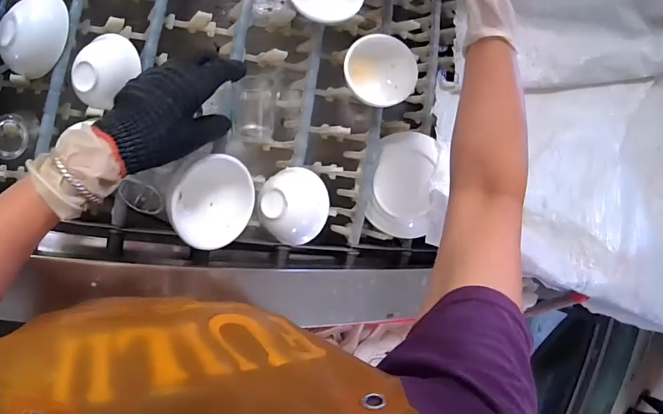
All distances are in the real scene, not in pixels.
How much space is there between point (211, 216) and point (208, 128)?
0.394ft

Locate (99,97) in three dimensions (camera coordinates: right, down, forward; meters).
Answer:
(-0.236, -0.113, 0.364)

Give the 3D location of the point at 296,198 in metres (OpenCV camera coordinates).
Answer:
(-0.039, -0.009, 0.458)

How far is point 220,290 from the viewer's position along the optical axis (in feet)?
1.490

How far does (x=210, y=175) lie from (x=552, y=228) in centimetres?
45.8

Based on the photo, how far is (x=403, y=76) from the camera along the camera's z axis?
514mm

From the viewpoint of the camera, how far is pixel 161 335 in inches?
9.56

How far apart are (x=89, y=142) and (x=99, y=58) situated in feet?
0.499

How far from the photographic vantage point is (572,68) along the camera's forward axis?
60.7 cm

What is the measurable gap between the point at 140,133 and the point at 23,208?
0.357ft

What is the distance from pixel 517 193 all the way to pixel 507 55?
128 mm

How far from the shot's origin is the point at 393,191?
0.571 meters

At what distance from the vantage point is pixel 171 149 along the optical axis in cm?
31.4

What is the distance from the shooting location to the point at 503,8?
0.333m

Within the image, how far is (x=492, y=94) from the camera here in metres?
0.349

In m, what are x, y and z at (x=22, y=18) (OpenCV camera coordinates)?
(-0.305, -0.191, 0.293)

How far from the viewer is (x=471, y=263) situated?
301 mm
